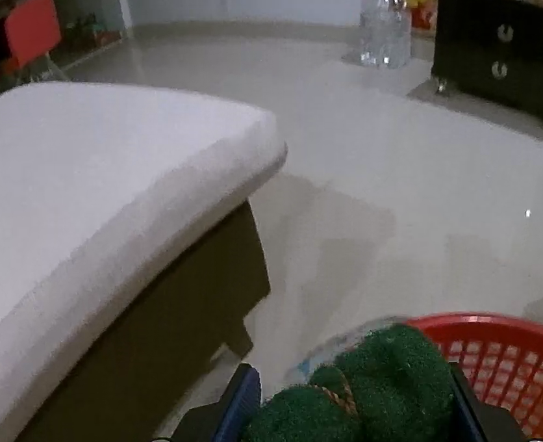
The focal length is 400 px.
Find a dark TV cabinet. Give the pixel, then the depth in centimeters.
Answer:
[540, 51], 100.3 centimeters

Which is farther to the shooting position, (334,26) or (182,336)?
(334,26)

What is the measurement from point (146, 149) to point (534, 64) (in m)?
1.248

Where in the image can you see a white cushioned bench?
[21,233]

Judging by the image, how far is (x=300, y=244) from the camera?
0.863 meters

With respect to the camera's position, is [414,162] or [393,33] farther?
[393,33]

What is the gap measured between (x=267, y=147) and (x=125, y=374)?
0.282 metres

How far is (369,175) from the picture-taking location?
1020 millimetres

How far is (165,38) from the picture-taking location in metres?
2.728

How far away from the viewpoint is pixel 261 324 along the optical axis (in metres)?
0.720

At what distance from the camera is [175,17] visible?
2753mm

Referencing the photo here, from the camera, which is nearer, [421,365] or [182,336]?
[421,365]

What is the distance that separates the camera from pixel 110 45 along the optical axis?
3139mm

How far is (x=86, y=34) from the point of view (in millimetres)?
3292

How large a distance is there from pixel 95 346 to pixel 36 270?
0.104 m

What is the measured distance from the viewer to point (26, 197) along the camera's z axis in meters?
0.356

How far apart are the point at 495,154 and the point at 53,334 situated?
1.154 meters

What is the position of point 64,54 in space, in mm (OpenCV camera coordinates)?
(-2074, -1661, 3329)

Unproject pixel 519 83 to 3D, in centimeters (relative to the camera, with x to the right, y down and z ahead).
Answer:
(79.8, -49.6, 111.1)
